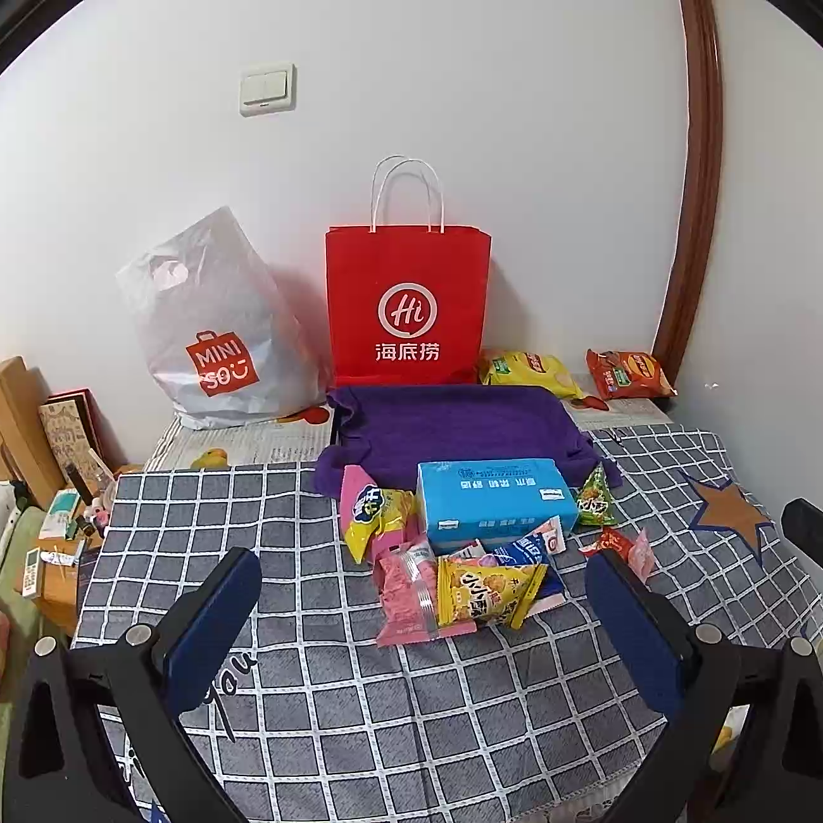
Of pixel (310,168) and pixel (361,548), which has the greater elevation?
pixel (310,168)
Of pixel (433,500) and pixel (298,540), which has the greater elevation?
pixel (433,500)
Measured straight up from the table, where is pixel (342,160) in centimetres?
37.6
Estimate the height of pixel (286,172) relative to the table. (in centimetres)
36.4
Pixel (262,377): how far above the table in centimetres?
7.6
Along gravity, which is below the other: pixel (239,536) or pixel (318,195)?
pixel (239,536)
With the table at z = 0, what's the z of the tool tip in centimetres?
21.0
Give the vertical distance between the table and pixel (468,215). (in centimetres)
28.6
